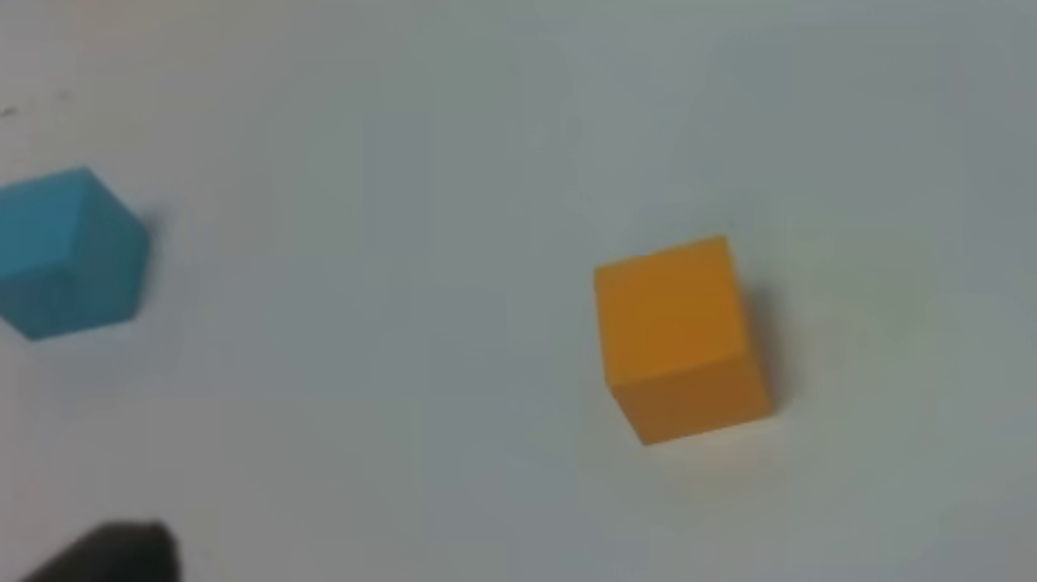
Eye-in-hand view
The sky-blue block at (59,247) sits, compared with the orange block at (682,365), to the left in the photo.
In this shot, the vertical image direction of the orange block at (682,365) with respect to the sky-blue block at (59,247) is down.
